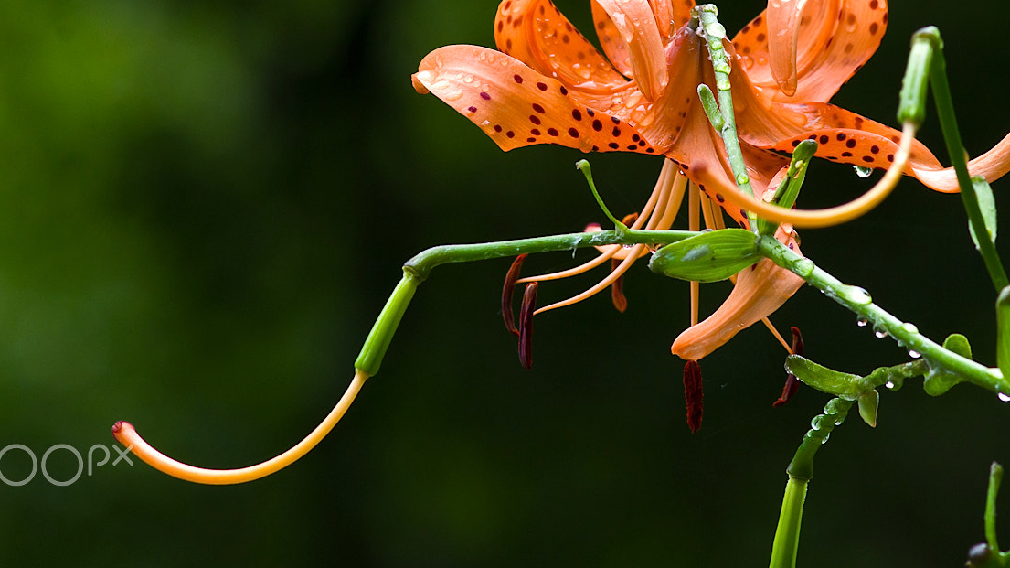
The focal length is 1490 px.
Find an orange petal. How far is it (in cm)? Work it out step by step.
Location: (520, 102)
Edges: (420, 64), (654, 152)
Span in the image = sqrt((654 - 420)^2 + (152 - 64)^2) = 250 px
True span: about 3.9 cm
Depth = focal length * true span / span in the image = 1490 * 3.9 / 250 = 23.2 cm
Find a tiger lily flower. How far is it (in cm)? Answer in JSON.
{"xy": [671, 80], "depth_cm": 22.7}
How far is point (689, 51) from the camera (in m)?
0.23
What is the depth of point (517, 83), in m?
0.23
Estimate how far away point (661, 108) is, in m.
0.23
